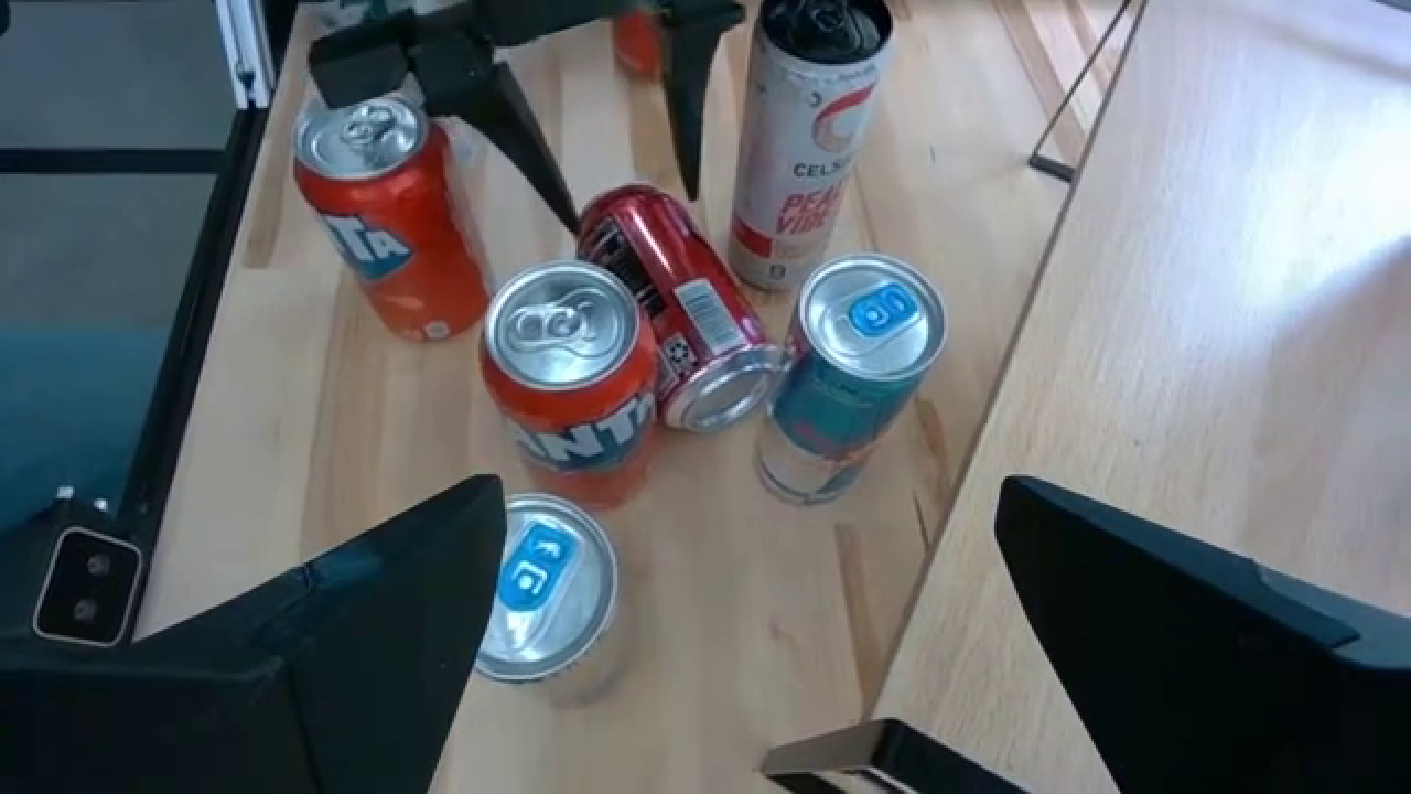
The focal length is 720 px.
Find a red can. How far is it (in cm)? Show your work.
Location: (375, 177)
Edge pixels: (334, 238), (465, 198)
Apparent span = sqrt((465 - 334)^2 + (238 - 198)^2) = 137 px
True span ≈ 5.6 cm
Depth = focal length * true span / apparent span = 720 * 5.6 / 137 = 29.4 cm
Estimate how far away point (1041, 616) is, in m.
0.096
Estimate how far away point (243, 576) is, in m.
0.325
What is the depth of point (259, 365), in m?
0.375
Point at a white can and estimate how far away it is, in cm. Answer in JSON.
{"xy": [821, 51], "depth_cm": 27.6}
